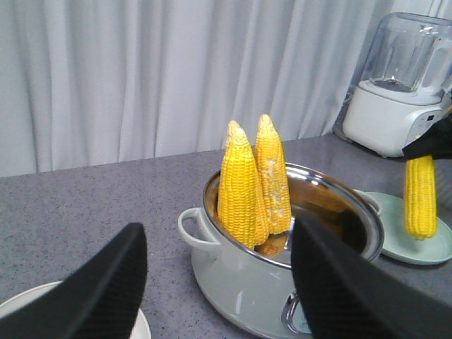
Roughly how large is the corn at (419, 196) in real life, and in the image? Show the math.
True span ≈ 13.6 cm
Edge pixels: (418, 158), (421, 239)
Span in pixels = √((421 - 418)² + (239 - 158)²) = 81 px
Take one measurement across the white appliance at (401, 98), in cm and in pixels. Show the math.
True span ≈ 37.6 cm
Edge pixels: (381, 154), (432, 17)
Span in pixels = √((432 - 381)² + (154 - 17)²) = 146 px
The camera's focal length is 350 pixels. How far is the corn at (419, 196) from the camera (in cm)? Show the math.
Depth = focal length × true span / span in pixels = 350 × 13.6 / 81 = 58.8 cm
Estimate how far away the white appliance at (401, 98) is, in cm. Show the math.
Depth = focal length × true span / span in pixels = 350 × 37.6 / 146 = 90.1 cm
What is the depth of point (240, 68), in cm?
81.2
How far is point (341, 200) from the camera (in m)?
0.530
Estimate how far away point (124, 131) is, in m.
0.747
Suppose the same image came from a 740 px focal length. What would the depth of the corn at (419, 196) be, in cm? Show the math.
Depth = focal length × true span / span in pixels = 740 × 13.6 / 81 = 124.2 cm
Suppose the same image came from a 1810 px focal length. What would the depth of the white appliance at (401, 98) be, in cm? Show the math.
Depth = focal length × true span / span in pixels = 1810 × 37.6 / 146 = 466.1 cm
